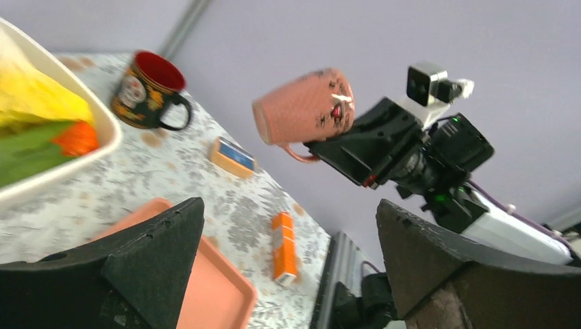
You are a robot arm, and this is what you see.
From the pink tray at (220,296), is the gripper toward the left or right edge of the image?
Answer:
Right
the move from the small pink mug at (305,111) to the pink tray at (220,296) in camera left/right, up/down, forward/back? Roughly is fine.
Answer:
12 cm left / 25 cm down / 17 cm forward
